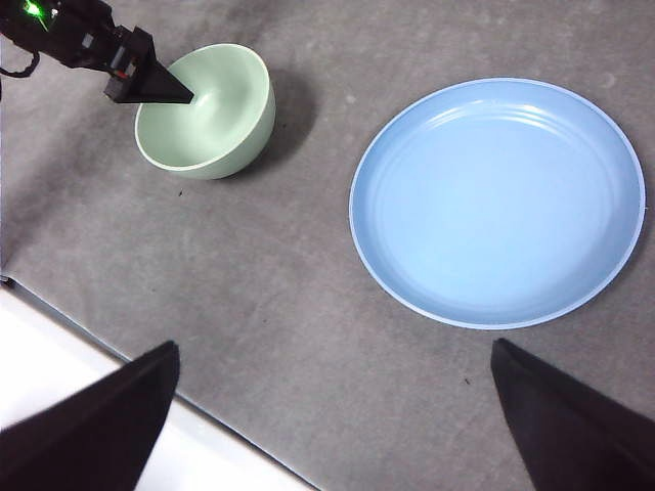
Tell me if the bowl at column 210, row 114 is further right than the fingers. no
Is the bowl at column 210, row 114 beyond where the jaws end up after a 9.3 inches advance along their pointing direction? yes
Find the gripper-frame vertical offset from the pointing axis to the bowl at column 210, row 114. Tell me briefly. Target offset 1.0 inches up.
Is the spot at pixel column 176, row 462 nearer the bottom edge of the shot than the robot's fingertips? Yes.
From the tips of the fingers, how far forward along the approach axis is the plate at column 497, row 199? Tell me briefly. 9.2 inches or so.
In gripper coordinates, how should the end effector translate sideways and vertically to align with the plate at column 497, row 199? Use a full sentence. Move the gripper 4.8 inches to the right and 0.9 inches down.
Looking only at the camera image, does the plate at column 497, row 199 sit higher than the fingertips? Yes.
